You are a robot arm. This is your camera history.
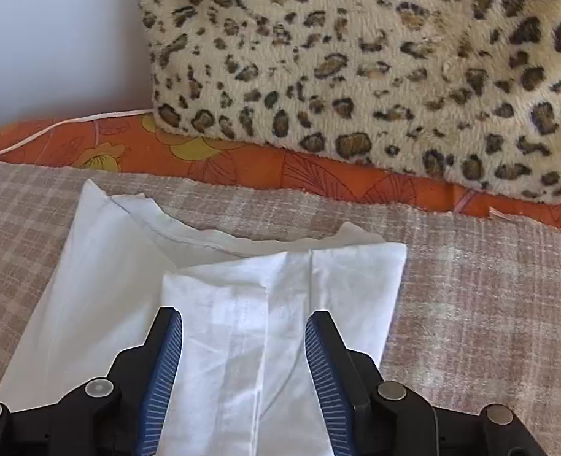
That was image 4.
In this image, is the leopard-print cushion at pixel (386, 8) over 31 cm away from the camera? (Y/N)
N
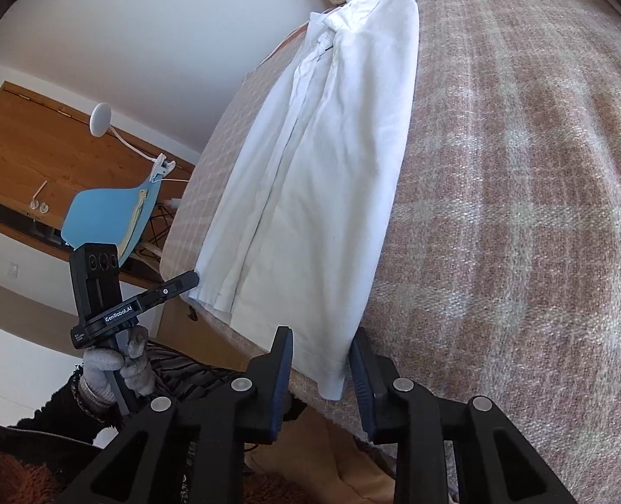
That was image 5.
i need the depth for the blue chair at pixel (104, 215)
92.5 cm
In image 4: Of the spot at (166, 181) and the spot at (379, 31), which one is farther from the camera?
the spot at (166, 181)
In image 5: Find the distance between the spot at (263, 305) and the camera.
17.4 cm
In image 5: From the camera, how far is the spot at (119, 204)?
96.4 cm
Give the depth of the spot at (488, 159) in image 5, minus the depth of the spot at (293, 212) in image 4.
-15.3 cm
